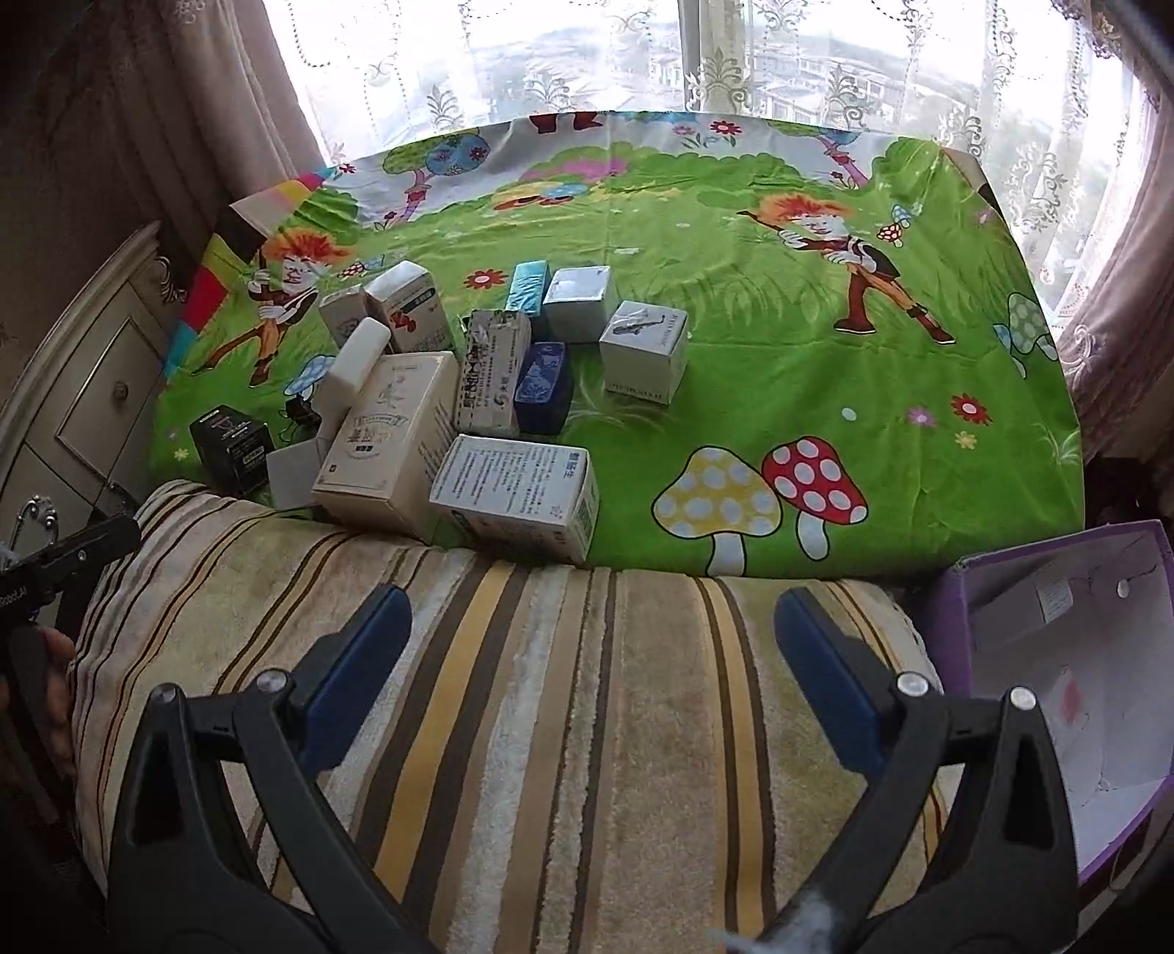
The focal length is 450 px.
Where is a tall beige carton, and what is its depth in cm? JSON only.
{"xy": [390, 442], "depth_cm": 20.4}
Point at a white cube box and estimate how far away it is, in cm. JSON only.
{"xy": [646, 352], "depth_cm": 23.5}
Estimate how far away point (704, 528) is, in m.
0.215
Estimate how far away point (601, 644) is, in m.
0.140
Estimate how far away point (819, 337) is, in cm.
27.8
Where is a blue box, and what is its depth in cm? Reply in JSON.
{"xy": [544, 384], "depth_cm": 24.6}
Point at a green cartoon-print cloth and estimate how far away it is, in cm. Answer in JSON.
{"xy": [808, 352], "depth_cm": 27.2}
